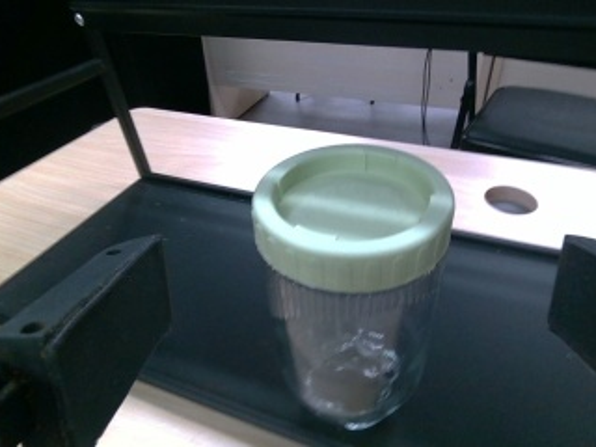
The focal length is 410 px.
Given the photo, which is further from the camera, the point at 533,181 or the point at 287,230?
the point at 533,181

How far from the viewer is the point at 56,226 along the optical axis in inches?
16.20

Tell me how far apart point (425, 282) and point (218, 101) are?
1.89 metres

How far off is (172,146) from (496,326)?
0.43 meters

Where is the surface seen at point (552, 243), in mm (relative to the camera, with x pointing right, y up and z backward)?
(222, -17, -339)

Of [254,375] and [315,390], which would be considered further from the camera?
[254,375]

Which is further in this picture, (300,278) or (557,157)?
(557,157)

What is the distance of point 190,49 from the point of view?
4.502ft

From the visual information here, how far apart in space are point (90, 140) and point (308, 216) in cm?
50.2

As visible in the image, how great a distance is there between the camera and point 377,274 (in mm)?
133

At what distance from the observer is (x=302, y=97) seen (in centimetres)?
216.6

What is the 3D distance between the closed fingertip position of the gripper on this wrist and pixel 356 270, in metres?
0.02

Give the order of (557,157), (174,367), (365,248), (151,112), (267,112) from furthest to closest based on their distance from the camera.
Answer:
(267,112) → (557,157) → (151,112) → (174,367) → (365,248)

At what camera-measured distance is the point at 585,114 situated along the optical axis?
3.272 ft

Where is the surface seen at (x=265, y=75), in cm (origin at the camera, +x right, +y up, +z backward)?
(-14.0, 64.9, -178.2)

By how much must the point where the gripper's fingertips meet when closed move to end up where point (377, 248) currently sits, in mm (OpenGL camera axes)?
(10, -2, -19)

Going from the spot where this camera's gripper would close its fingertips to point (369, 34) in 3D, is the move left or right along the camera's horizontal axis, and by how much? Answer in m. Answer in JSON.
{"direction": "right", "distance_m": 0.028}

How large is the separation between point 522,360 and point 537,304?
0.166ft

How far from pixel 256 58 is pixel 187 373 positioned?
1703mm

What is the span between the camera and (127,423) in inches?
9.82

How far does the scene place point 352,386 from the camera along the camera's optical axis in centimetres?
18.1

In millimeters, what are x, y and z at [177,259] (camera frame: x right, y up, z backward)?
(-98, -30, -340)

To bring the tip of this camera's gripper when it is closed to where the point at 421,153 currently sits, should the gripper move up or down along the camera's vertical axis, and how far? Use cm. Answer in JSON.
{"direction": "up", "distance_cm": 8.9}

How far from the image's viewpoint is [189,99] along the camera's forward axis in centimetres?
144.3

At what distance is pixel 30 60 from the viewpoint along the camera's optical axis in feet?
3.30

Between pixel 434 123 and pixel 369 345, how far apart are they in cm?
174.9

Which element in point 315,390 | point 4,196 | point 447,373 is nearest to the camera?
point 315,390
